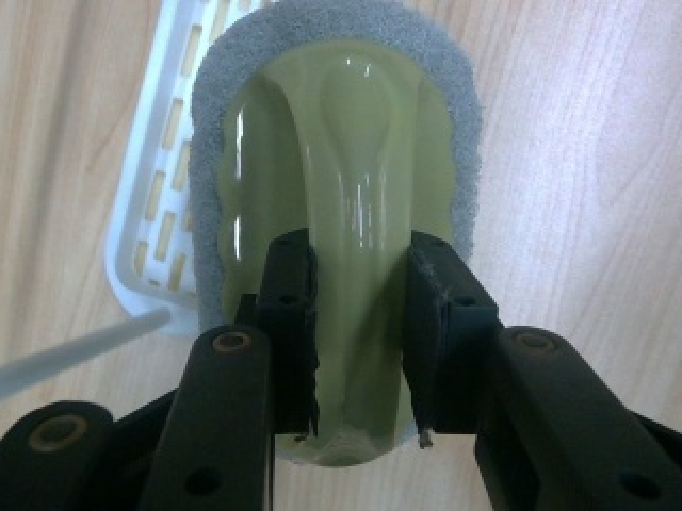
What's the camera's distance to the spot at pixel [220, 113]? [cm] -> 12.3 cm.
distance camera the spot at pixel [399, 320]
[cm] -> 10.1 cm.
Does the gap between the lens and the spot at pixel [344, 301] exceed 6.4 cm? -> Yes.
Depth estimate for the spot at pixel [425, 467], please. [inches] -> 8.2 in.
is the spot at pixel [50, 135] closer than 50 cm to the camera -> Yes.
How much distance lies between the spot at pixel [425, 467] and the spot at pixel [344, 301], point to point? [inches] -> 5.7 in.
